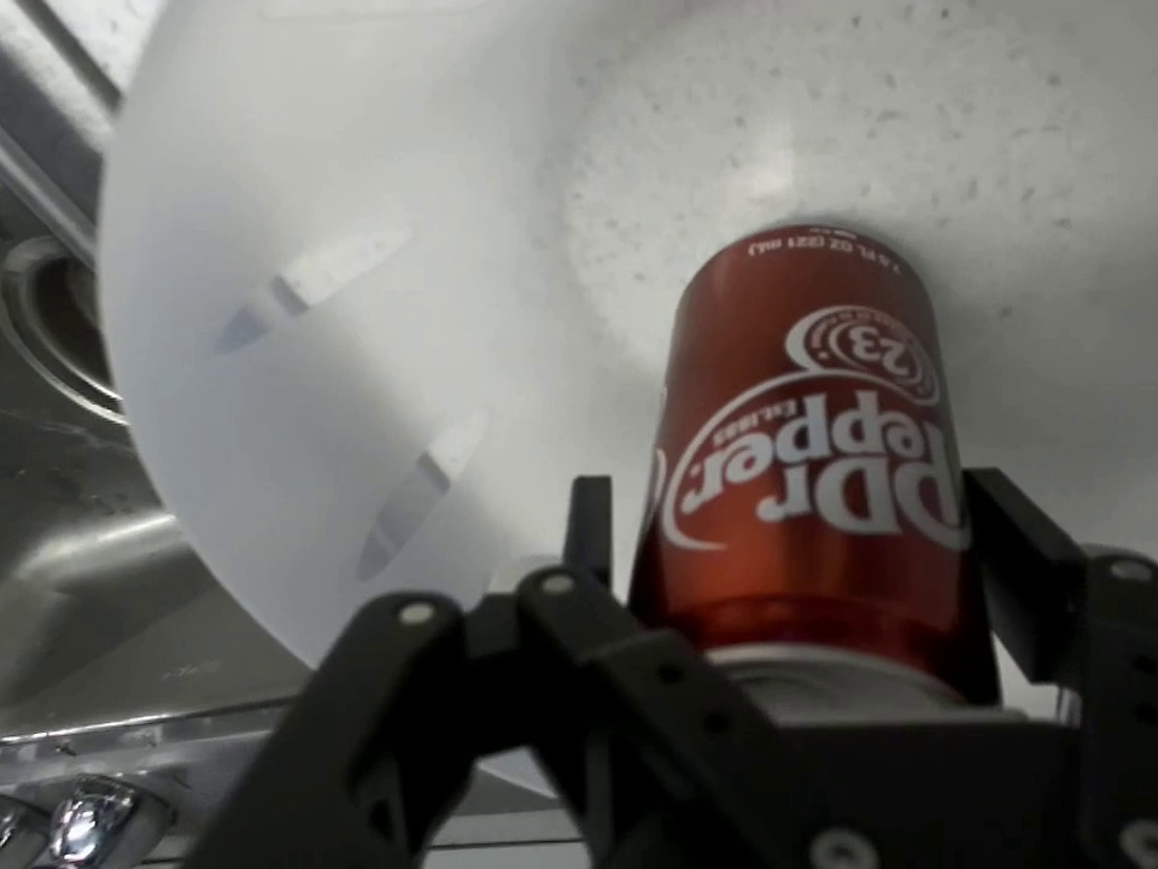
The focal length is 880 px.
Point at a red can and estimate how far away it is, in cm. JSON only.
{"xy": [806, 526], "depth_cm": 13.1}
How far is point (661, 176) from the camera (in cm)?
18.5
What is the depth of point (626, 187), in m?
0.188
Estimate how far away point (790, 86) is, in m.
0.169
